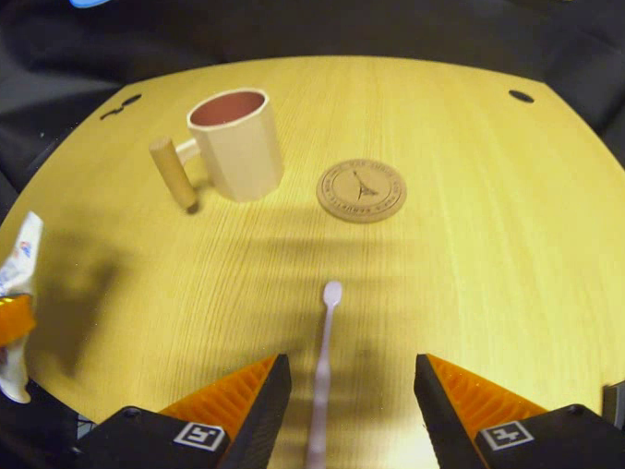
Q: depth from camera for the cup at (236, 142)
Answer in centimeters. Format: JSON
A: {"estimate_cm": 23}
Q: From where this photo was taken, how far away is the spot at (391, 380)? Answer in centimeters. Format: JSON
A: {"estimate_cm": 18}
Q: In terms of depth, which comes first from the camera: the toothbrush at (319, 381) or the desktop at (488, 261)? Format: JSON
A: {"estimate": "toothbrush"}
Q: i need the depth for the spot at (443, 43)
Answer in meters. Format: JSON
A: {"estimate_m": 0.46}
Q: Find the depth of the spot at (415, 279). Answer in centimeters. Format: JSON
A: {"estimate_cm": 23}
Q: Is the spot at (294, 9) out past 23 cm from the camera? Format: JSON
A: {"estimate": true}
